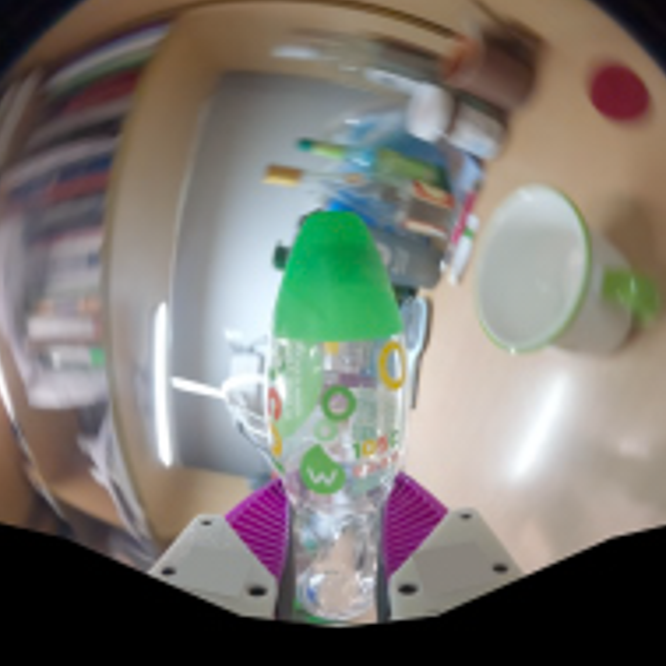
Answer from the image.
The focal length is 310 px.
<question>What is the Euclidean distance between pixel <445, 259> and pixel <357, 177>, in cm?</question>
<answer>about 16.9 cm</answer>
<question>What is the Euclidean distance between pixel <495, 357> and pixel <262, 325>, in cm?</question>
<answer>about 56.2 cm</answer>
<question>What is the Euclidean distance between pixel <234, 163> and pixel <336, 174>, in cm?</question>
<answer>about 34.9 cm</answer>
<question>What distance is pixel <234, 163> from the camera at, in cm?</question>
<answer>about 59.2 cm</answer>
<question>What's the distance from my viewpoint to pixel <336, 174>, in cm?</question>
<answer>about 38.3 cm</answer>
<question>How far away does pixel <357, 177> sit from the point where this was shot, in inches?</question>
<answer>about 15.1 in</answer>
